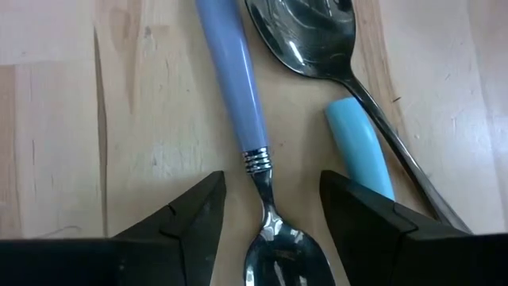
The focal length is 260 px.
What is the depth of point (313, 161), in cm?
11.1
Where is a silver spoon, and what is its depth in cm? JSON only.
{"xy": [305, 27], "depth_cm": 10.5}
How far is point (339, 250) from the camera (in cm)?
9.7
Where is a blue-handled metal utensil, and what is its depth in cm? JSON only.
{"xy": [286, 261], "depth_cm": 10.1}
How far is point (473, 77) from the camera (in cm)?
11.9
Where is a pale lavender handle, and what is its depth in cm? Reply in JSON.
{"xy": [219, 13], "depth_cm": 10.6}
